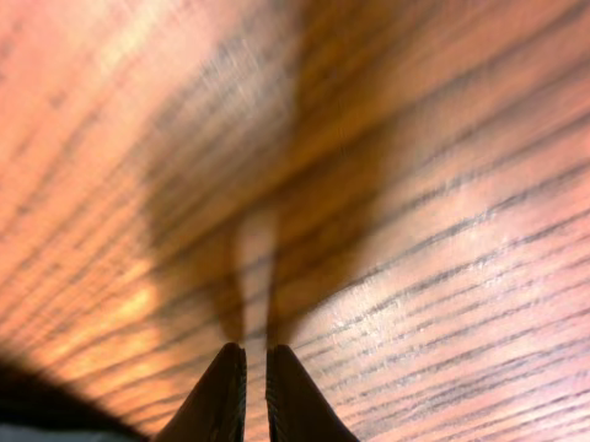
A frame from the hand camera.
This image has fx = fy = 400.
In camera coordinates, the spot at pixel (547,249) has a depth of 9 cm.
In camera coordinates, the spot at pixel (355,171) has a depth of 8 cm.
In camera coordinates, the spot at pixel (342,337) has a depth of 10 cm.
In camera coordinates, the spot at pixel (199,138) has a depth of 8 cm.
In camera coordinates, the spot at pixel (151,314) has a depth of 10 cm.
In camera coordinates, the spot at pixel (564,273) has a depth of 9 cm.
